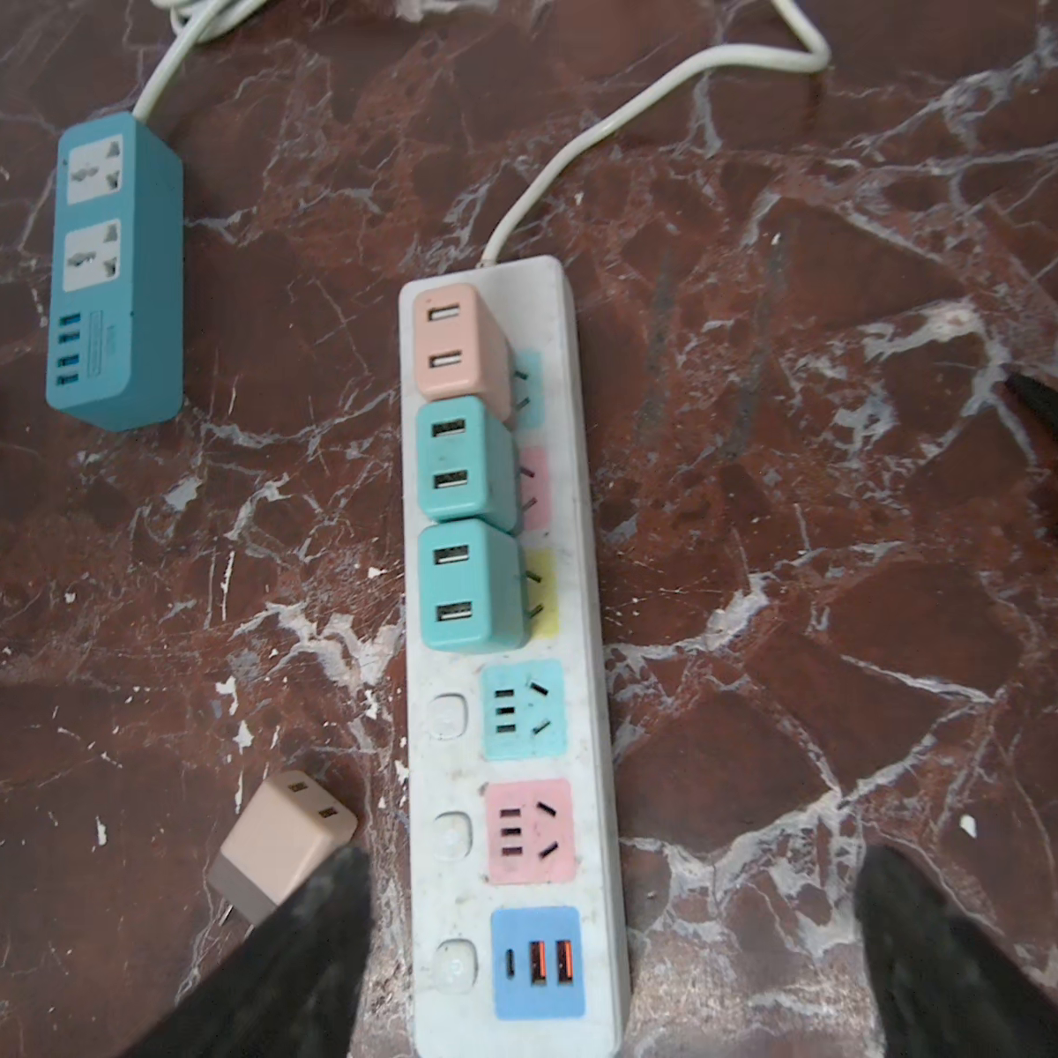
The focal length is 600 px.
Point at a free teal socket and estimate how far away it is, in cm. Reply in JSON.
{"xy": [520, 711], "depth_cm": 23.6}
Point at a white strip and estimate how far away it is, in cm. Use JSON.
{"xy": [579, 697], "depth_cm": 23.3}
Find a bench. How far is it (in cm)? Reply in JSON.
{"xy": [882, 567], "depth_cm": 25.3}
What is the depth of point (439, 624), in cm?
19.9
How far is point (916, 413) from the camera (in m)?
0.263
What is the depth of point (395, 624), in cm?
28.3
